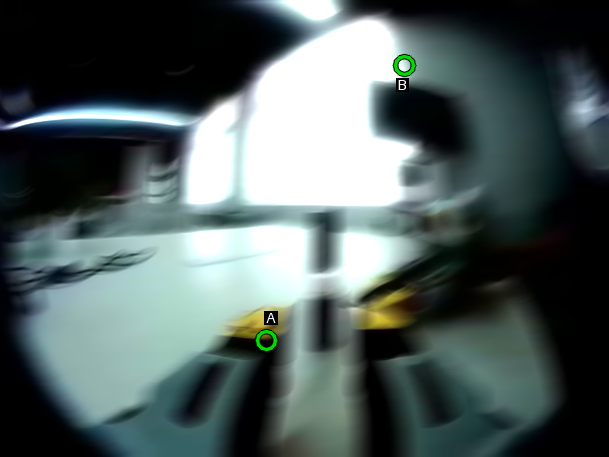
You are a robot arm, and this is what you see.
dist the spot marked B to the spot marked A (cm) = 171.7
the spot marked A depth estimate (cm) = 7.8
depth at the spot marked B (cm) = 104.8
